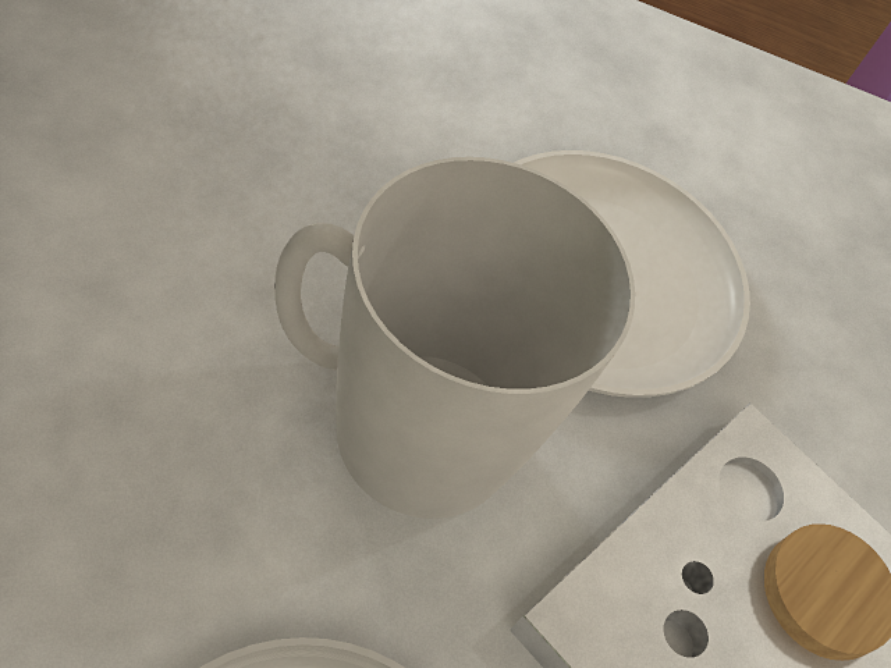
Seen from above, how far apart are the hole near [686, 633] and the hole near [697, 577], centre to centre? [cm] 2.4
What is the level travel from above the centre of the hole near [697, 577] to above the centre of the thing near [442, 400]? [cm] 12.3
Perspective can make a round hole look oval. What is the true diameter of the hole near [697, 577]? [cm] 1.3
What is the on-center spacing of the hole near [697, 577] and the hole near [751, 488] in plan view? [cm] 5.1
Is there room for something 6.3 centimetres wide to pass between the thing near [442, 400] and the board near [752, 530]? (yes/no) No
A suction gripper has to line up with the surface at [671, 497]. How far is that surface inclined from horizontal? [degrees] 0
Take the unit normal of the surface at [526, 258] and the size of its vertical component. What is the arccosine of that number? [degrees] 86
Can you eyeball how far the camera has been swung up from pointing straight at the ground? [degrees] 35
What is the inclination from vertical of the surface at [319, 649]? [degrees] 20
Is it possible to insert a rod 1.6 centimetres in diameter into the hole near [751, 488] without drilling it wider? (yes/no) Yes
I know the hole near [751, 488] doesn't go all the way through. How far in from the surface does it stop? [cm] 0.5
